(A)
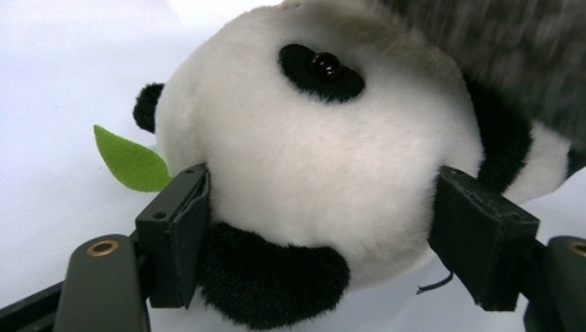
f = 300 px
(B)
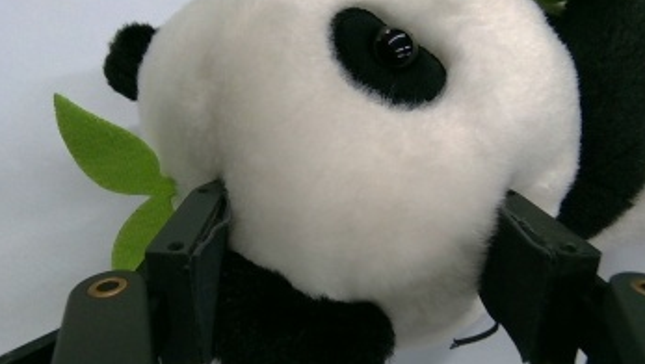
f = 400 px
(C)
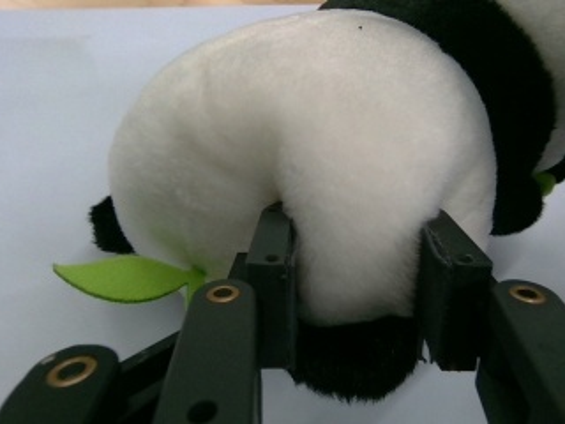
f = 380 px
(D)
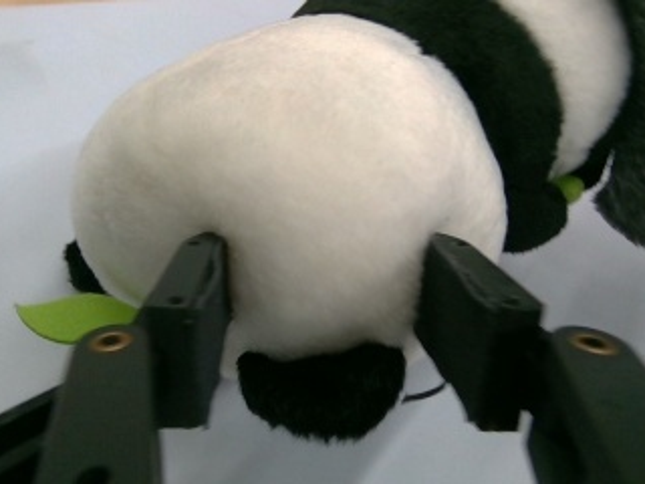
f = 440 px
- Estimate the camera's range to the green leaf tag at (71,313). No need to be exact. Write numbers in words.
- Fifteen centimetres
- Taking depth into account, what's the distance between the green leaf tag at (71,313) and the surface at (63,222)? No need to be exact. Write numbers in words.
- Four centimetres
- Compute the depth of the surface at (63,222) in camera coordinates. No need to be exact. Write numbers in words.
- Eighteen centimetres
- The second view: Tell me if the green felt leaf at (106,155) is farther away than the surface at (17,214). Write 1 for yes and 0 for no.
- 0
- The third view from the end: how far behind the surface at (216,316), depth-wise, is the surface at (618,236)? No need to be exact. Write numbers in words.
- Six centimetres
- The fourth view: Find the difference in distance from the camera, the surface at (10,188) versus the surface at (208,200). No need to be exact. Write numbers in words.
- Eight centimetres
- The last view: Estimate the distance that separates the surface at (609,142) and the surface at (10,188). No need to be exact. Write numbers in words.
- Twenty-five centimetres
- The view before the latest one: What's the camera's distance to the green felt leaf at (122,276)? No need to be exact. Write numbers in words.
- Twelve centimetres
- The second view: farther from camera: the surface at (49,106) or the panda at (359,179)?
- The surface at (49,106)
